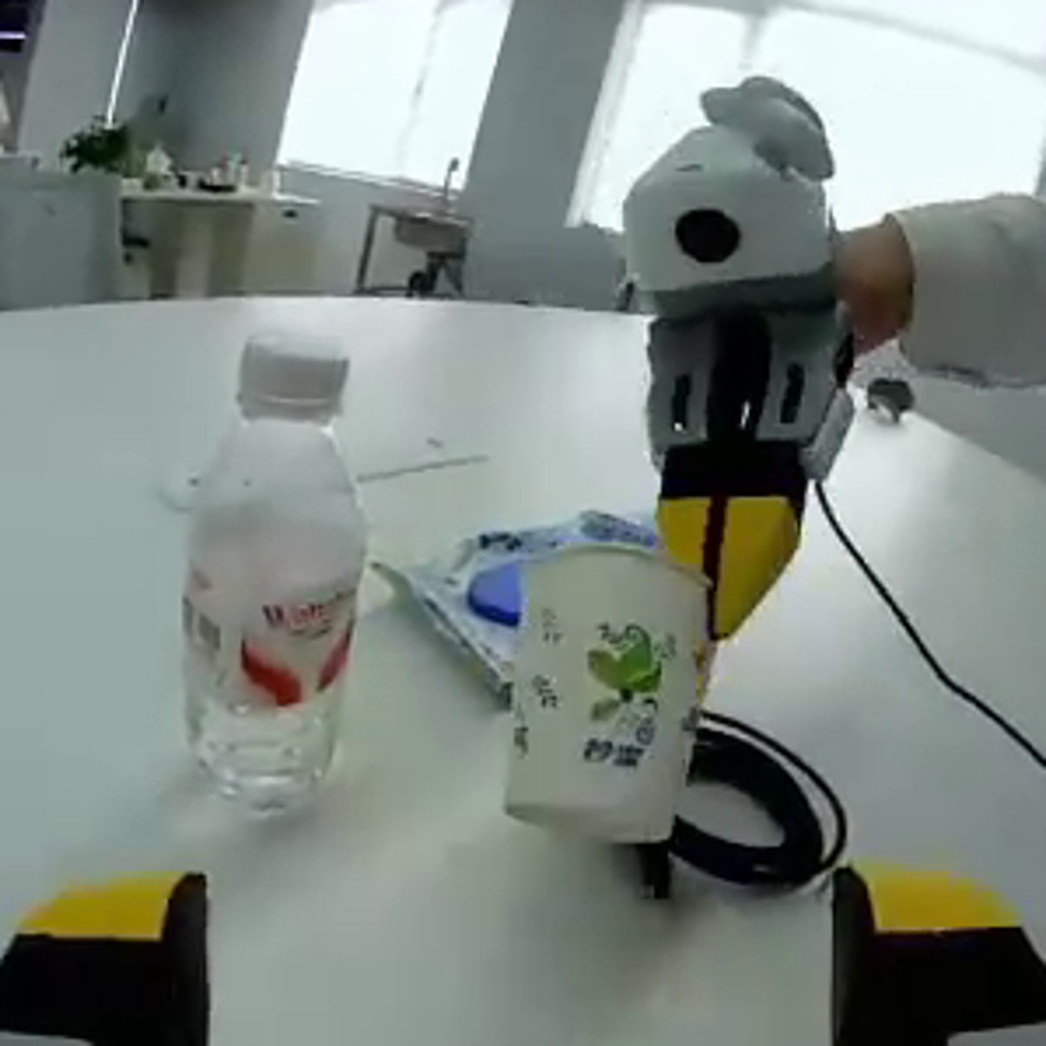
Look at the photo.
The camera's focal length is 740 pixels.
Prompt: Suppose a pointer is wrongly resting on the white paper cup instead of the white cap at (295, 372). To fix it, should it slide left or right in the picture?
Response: left

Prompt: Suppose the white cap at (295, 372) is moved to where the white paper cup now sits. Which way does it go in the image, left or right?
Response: right

